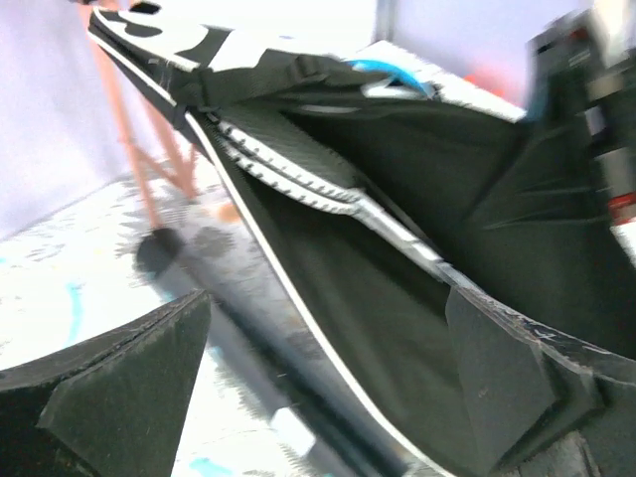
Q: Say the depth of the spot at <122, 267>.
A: From the lens, the spot at <122, 267> is about 58.1cm away.
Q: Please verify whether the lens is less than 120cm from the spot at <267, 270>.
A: Yes
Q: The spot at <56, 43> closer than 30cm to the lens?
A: No
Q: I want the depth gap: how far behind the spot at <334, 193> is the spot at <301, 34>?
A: The front-to-back separation from the spot at <334, 193> back to the spot at <301, 34> is 50.4cm.
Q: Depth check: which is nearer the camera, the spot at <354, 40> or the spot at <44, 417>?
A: Of the spot at <354, 40> and the spot at <44, 417>, the one in front from the camera's view is the spot at <44, 417>.
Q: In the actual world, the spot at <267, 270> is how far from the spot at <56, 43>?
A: The real-world distance between the spot at <267, 270> and the spot at <56, 43> is approximately 38.5cm.
